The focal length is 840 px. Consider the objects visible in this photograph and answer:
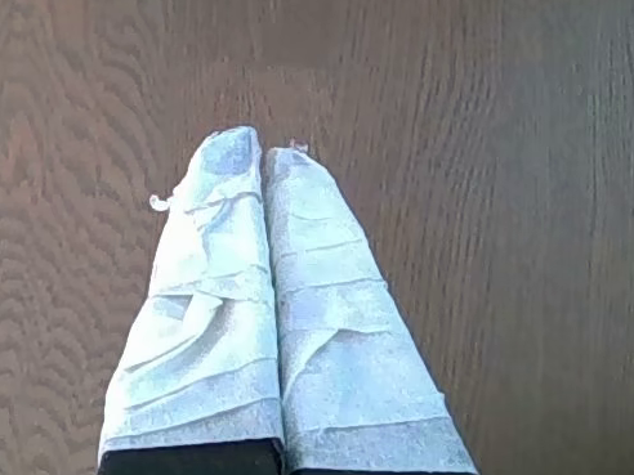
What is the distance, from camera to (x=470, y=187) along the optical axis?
2.221 ft

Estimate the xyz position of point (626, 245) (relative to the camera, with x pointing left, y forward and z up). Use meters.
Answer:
(-0.228, 0.685, -0.005)

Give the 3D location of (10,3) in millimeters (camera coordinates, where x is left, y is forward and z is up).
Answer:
(249, 648, 191)

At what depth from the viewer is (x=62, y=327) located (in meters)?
0.62

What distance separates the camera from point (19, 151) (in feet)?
2.08

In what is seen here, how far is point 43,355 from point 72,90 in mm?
209

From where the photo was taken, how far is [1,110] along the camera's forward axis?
2.087 ft

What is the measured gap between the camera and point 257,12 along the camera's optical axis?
2.210 feet

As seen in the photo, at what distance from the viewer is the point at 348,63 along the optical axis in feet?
2.22

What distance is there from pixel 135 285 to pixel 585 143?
0.36 metres

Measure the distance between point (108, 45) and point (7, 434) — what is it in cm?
31.3

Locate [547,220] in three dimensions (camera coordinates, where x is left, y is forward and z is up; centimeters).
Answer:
(-17.0, 68.0, 1.4)

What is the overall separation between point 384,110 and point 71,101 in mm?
247

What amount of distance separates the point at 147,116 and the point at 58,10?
116mm

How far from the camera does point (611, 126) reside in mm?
697

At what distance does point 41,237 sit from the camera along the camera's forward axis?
62.8 cm

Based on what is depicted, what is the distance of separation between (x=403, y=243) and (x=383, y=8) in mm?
191

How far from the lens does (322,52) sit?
0.68 meters
